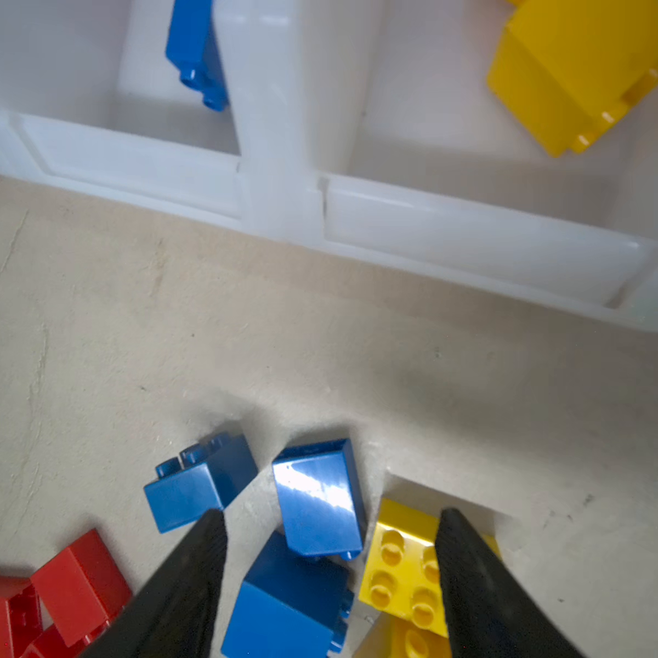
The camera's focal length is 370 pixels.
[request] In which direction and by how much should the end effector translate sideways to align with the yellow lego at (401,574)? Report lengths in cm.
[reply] 2.8 cm right
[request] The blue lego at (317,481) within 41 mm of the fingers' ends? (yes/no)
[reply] no
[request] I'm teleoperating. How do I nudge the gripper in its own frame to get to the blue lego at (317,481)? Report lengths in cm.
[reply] 0.4 cm left / 3.6 cm down / 4.8 cm forward
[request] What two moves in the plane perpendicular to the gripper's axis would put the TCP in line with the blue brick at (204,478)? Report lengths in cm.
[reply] 4.9 cm left / 3.0 cm down
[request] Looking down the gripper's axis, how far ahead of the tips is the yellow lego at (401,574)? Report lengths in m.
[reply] approximately 0.025 m
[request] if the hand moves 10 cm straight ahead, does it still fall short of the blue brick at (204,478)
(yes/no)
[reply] no
